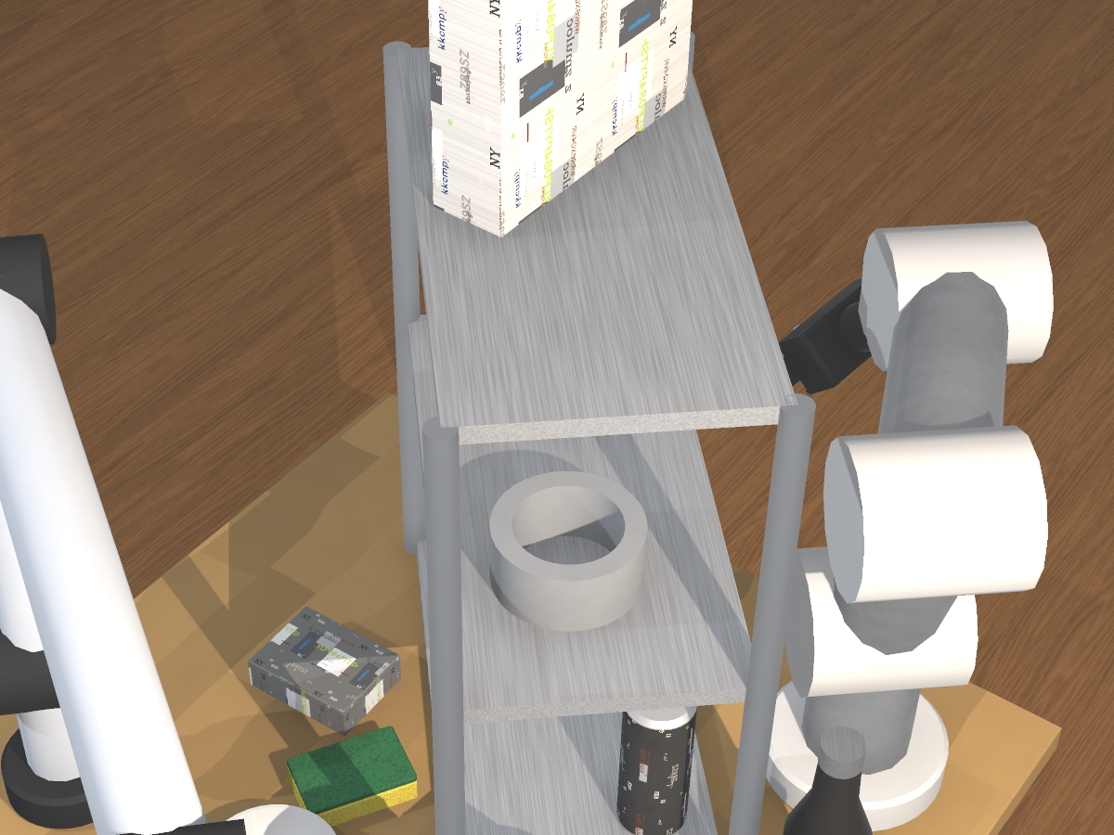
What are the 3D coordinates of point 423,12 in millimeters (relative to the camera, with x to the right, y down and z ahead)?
(-244, -741, 3727)

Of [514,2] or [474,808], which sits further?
[474,808]

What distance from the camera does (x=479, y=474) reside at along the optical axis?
147.2cm

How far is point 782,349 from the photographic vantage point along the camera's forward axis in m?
1.70

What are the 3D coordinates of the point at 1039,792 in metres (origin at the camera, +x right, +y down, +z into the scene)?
(0.566, 0.441, 2.392)

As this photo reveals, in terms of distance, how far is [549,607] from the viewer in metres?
1.34

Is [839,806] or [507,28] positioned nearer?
[507,28]

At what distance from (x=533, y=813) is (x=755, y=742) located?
0.26 metres

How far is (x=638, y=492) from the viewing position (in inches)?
57.51

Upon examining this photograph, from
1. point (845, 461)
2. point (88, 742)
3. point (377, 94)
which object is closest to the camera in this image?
point (88, 742)

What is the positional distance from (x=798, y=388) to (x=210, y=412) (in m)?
0.84

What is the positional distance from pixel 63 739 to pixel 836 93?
2353mm

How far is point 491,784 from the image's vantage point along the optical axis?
61.55 inches

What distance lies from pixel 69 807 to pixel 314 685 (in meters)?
0.21

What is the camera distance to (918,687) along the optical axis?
1.48 metres

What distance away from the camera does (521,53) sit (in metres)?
1.21

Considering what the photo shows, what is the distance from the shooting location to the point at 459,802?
4.433 feet
